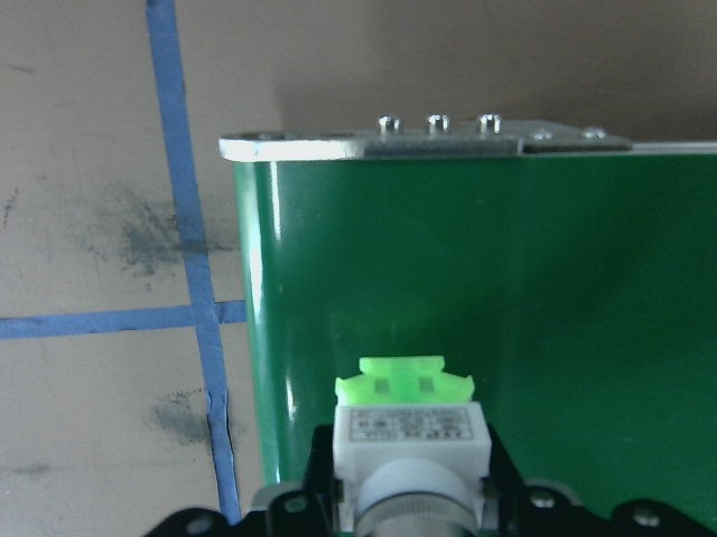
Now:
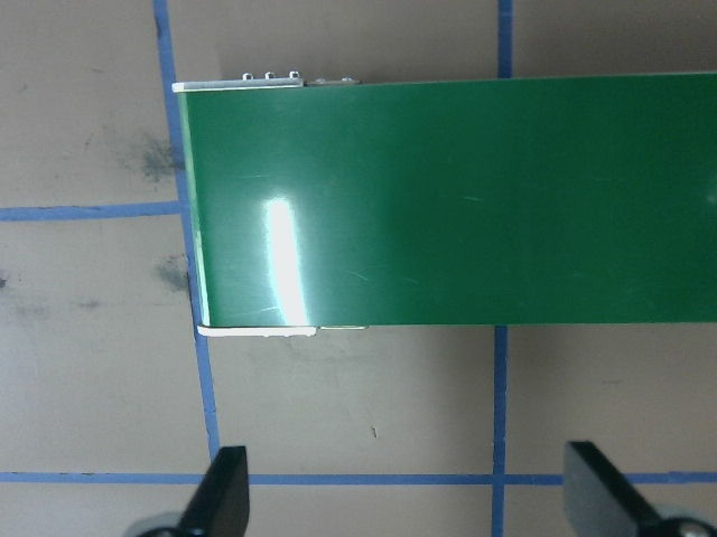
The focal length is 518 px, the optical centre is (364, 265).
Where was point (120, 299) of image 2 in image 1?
[88, 459]
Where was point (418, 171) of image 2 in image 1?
[701, 310]
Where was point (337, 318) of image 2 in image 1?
out of view
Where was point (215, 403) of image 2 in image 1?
out of view
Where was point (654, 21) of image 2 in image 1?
out of view
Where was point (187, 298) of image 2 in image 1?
[207, 452]
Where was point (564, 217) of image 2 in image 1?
out of view
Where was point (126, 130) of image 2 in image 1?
[86, 183]
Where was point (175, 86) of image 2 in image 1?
[233, 147]
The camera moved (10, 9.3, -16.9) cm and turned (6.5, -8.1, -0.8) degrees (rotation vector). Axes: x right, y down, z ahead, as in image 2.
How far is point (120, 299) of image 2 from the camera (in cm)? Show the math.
Same point in image 1: (88, 459)
Lens distortion: small
Without the rotation = (88, 459) rotated by (-6.5, 8.1, 0.8) degrees = (162, 511)
Parallax in y = 511 - 299 = 212 px
Pixels from centre = 511 - 265 = 246 px
Depth = (focal length × move down - pixels from centre × move ahead) / parallax = (518 × 9.3 - 246 × (-16.9)) / 212 = (4817.4 - (-4157.4)) / 212 = 8974.8 / 212 = 42.3 cm
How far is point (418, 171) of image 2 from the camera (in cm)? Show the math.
Same point in image 1: (701, 310)
Lens distortion: small
Without the rotation = (701, 310) rotated by (-6.5, 8.1, 0.8) degrees = (823, 385)
Parallax in x = 823 - 418 = 405 px
Pixels from centre = 823 - 364 = 459 px
Depth = (focal length × move right - pixels from centre × move ahead) / parallax = (518 × 10 - 459 × (-16.9)) / 405 = (5180 - (-7757.1)) / 405 = 12937.1 / 405 = 31.9 cm
